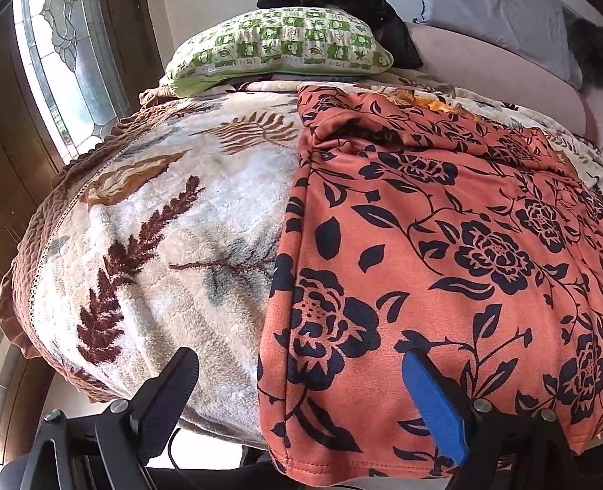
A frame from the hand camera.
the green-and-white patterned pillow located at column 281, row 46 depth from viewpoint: 443 millimetres
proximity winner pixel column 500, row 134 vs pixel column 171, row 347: pixel column 171, row 347
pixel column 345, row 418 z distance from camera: 120 millimetres
